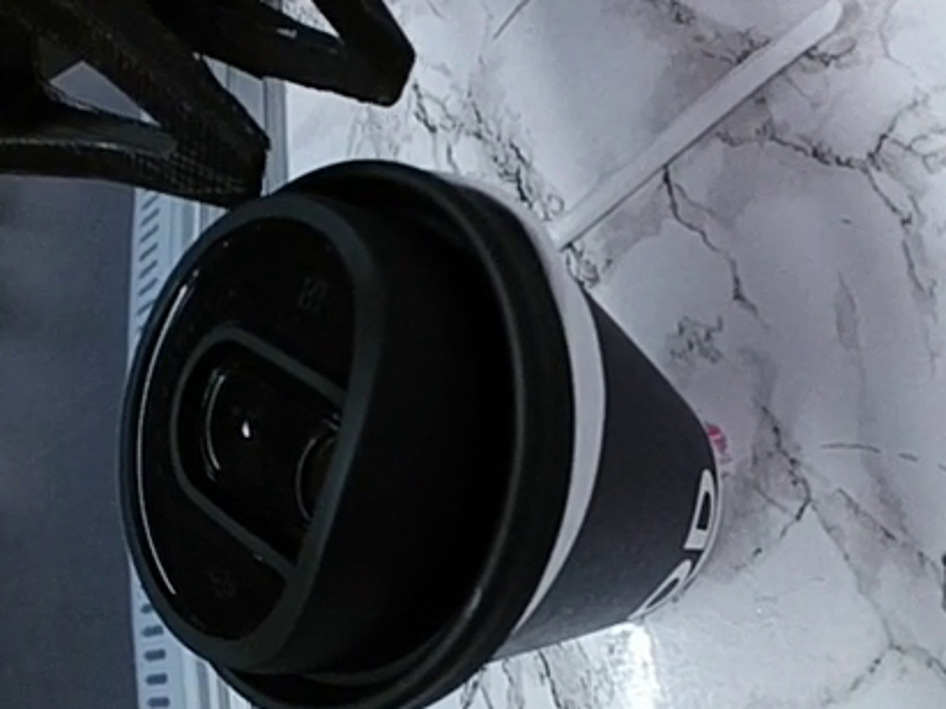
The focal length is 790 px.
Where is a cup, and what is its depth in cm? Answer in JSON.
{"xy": [410, 470], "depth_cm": 9.2}
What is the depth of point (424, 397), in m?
0.09
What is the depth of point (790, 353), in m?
0.19
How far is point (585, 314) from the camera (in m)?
0.11
